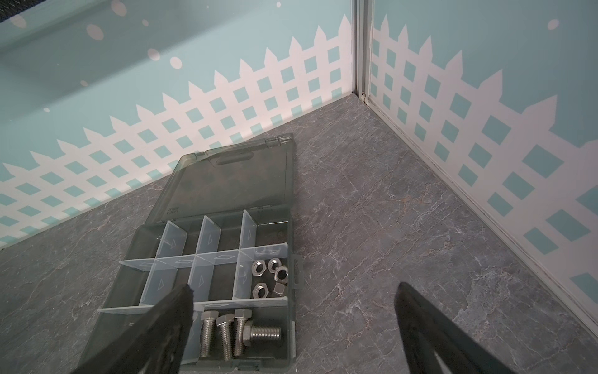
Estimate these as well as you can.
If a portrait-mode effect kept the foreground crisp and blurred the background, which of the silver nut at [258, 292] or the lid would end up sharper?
The silver nut.

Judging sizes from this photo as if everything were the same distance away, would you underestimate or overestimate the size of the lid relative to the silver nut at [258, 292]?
Underestimate.

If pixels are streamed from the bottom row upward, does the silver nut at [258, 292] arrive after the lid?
No.

